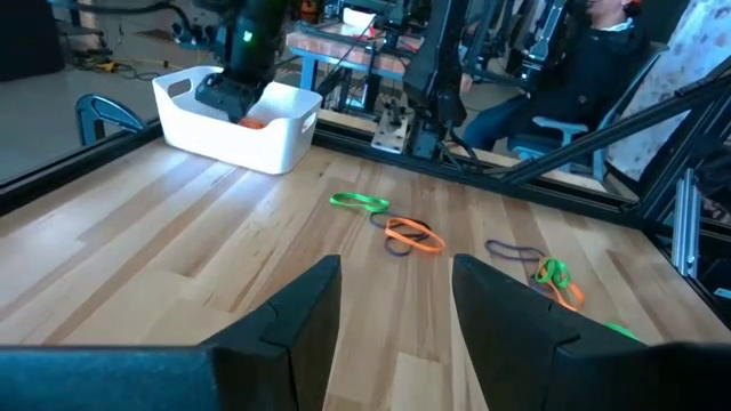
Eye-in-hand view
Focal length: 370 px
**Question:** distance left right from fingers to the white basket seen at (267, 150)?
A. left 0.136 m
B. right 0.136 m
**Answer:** A

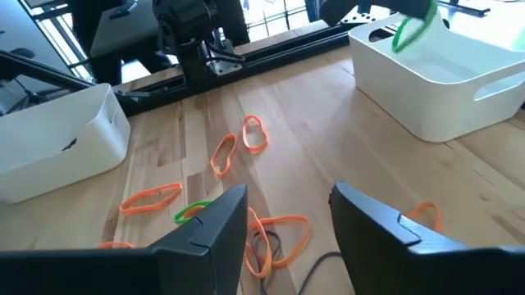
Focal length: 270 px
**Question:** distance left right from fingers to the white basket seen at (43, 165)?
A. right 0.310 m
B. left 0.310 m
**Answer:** B

